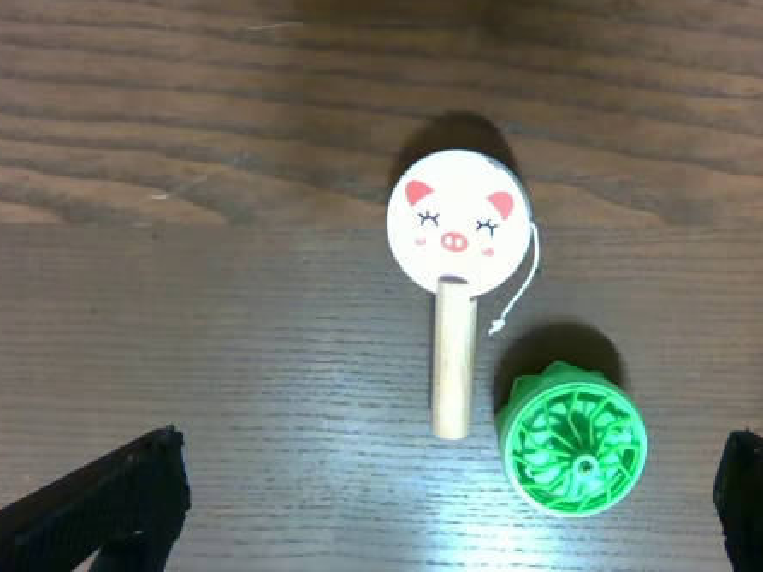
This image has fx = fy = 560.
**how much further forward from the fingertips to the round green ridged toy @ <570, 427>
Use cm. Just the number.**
7.6

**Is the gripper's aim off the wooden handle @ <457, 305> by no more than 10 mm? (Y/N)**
N

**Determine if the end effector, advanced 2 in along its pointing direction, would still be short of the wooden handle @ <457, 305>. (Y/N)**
Y

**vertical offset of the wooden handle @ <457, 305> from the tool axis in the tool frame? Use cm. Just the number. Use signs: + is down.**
2.4

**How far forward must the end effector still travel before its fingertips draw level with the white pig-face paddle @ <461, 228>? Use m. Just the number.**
0.103

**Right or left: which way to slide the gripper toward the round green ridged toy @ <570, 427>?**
right

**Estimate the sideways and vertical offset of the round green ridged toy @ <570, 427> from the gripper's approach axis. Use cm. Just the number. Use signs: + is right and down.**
[4.4, 6.2]

